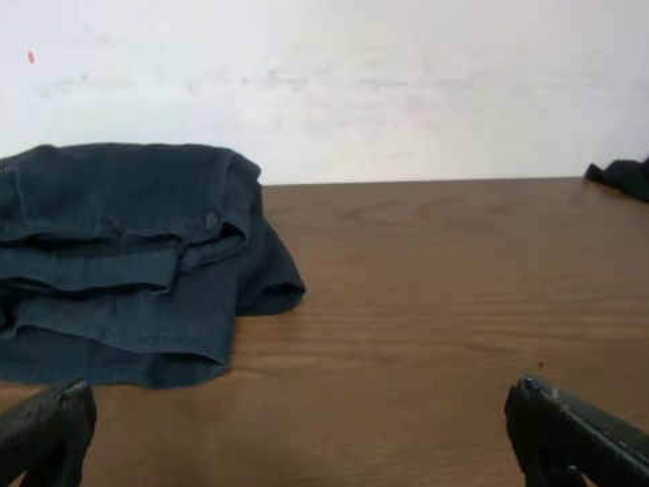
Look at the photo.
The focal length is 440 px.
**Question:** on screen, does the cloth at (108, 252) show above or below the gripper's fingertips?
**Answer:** Above.

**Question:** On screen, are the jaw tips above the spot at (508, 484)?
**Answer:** Yes.

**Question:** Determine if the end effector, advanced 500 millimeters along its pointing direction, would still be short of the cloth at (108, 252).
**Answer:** No.

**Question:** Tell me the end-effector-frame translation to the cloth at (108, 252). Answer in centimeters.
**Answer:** left 16.2; down 9.3; forward 25.1

